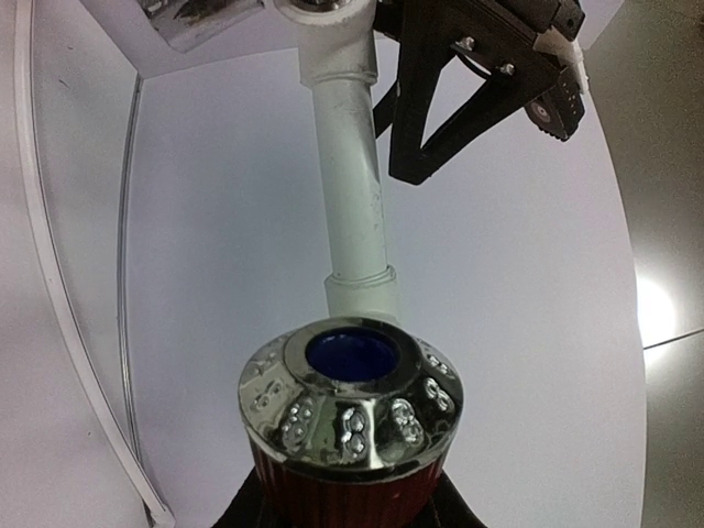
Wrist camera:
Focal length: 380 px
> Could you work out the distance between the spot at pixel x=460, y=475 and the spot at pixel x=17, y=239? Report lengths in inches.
About 27.9 in
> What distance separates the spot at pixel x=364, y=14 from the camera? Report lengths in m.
About 0.119 m
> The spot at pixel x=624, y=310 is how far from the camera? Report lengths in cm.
About 55.9 cm
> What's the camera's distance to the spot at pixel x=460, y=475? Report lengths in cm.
About 53.1 cm
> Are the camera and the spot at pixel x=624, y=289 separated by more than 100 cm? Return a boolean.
False
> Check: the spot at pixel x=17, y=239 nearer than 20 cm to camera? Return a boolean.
False
